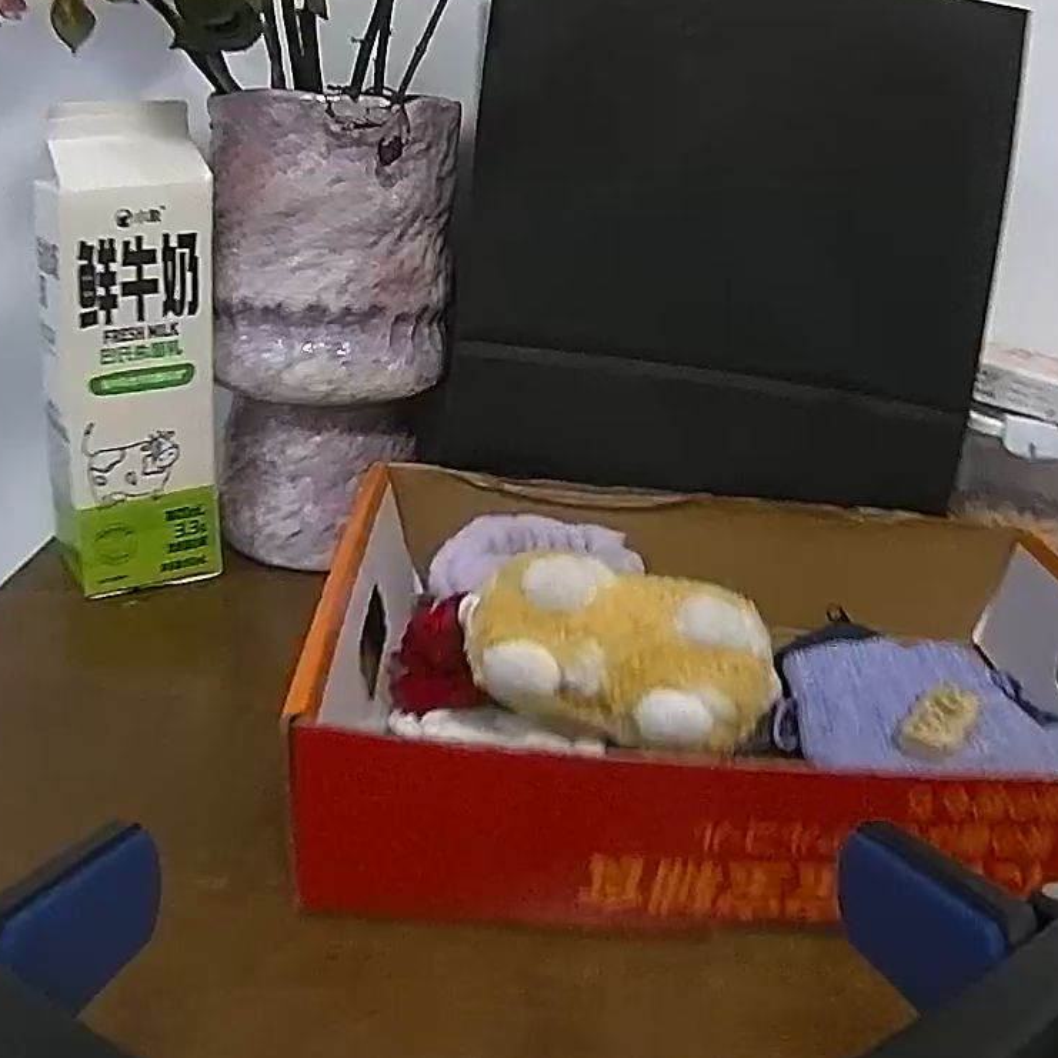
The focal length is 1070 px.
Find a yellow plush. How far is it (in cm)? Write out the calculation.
Location: (651, 663)
Endpoints: (461, 617), (779, 690)
Size in the image = √((779 - 461)² + (690 - 617)²) = 326 px
Real size ≈ 10.6 cm
Distance = focal length × real size / size in the image = 1070 × 10.6 / 326 = 34.8 cm
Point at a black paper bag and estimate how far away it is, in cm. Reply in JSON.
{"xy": [731, 212], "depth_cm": 46.0}
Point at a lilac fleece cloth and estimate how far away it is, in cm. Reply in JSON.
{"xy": [850, 688], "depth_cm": 41.1}
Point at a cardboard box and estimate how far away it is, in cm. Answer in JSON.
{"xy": [399, 830], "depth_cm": 29.7}
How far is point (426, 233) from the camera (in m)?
0.487
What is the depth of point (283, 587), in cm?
52.3
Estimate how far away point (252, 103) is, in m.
0.439
